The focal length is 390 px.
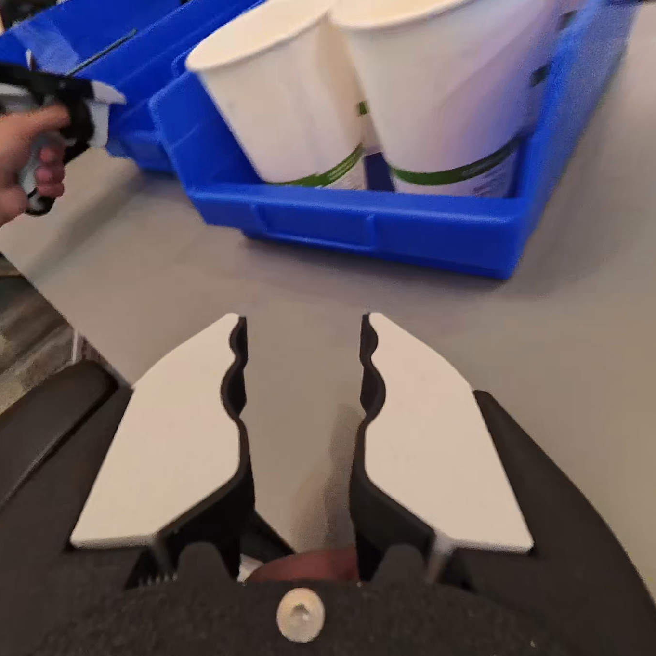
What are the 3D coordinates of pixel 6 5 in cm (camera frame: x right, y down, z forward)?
(-87.0, -86.3, 103.7)

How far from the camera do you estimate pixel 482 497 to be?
2.70 inches

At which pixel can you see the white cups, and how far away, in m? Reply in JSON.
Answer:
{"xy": [434, 49], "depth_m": 0.155}

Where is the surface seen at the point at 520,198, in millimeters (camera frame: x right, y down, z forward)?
(72, -48, 154)

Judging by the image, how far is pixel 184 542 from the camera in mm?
61

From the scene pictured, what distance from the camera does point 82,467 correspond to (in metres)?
0.07

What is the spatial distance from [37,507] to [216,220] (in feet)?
0.74

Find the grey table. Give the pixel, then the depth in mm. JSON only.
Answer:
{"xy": [594, 334], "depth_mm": 168}

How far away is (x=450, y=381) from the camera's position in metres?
0.10

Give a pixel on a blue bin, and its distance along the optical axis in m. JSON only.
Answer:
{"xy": [344, 229], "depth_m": 0.203}

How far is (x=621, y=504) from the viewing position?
127mm

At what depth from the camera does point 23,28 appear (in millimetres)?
729

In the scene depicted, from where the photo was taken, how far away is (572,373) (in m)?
0.16

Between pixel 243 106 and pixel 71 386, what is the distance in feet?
0.82

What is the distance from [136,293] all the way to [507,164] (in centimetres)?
26.0

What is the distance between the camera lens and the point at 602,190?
0.722 feet
